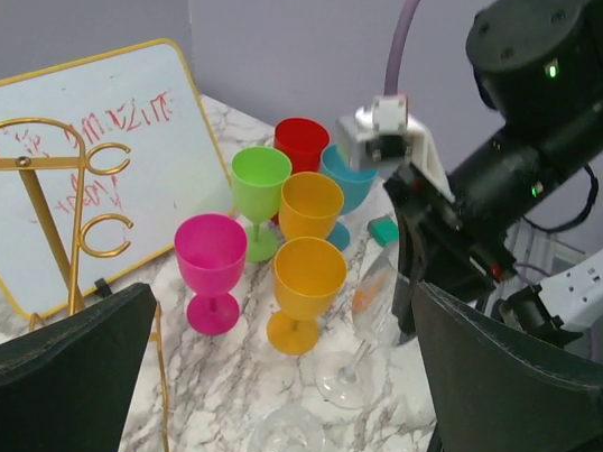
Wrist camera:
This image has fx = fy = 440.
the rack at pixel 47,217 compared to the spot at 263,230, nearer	The rack at pixel 47,217.
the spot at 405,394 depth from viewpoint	58.9cm.
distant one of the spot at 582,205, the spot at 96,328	The spot at 582,205.
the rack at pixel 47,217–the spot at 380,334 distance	29.4cm.
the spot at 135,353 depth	13.2cm.
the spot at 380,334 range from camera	37.7cm.
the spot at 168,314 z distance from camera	61.8cm.
